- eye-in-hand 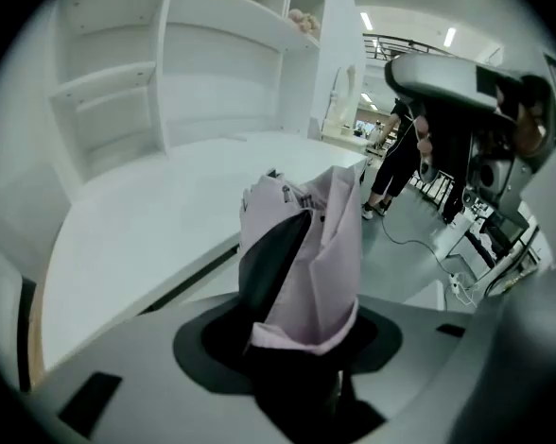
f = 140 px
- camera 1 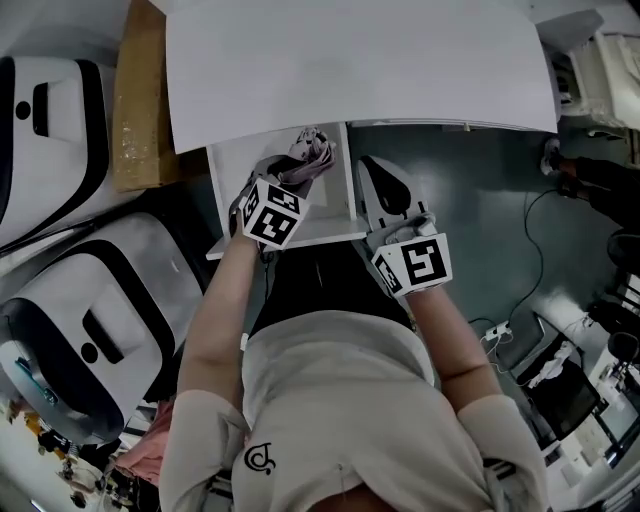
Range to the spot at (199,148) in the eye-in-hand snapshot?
about 41.6 centimeters

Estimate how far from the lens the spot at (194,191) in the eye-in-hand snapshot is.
about 21.3 centimeters

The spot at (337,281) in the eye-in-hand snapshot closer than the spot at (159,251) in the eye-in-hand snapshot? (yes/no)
yes

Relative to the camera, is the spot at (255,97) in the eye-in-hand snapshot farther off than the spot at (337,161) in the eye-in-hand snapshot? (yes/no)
yes

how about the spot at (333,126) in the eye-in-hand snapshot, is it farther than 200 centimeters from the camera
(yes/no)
no

